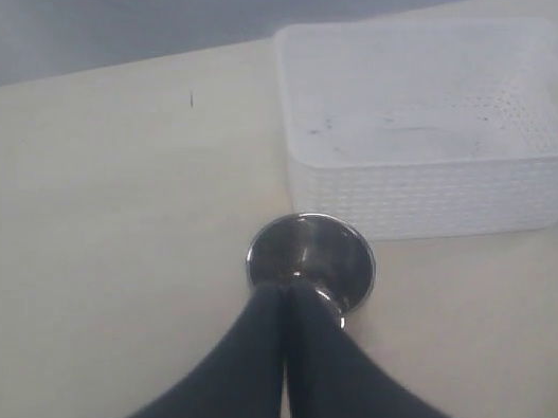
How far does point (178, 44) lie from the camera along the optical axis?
56.6 cm

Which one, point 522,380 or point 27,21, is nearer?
point 522,380

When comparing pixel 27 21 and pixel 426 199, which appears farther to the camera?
pixel 27 21

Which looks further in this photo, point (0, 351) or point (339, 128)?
point (339, 128)

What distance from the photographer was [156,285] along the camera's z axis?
36.2 centimetres

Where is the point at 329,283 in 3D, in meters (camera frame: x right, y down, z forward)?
(0.030, 0.044, 0.312)

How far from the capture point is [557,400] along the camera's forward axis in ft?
1.026

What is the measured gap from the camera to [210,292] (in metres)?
0.358

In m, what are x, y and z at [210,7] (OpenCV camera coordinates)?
(-0.073, -0.214, 0.550)

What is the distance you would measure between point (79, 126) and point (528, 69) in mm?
393

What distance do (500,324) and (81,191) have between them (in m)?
0.324

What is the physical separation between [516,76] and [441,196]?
17.4 centimetres

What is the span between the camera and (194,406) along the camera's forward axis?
66mm

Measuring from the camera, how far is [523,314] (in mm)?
349

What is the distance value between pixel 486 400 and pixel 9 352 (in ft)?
0.950

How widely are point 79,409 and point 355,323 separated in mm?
172

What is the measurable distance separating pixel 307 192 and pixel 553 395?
0.625ft

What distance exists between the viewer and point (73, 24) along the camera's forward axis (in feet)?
1.693

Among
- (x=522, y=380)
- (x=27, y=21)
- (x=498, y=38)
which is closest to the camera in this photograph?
(x=522, y=380)

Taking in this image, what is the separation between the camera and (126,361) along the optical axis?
1.071 ft

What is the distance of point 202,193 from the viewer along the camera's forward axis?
1.372 feet

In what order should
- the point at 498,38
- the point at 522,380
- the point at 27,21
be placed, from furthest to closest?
1. the point at 27,21
2. the point at 498,38
3. the point at 522,380

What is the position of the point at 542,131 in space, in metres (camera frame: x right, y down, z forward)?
(0.210, -0.062, 0.414)
